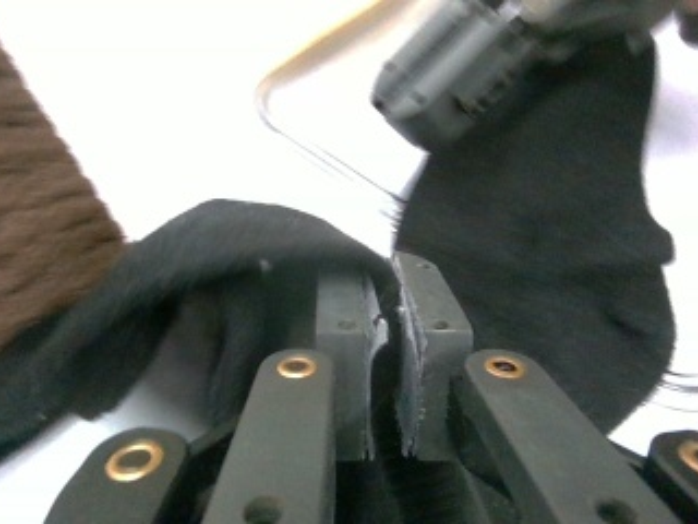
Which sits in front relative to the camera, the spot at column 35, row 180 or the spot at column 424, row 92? the spot at column 35, row 180
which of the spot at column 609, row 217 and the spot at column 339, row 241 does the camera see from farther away the spot at column 609, row 217
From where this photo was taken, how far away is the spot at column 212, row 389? roughly 11.1cm
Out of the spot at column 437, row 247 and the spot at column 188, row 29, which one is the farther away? the spot at column 188, row 29
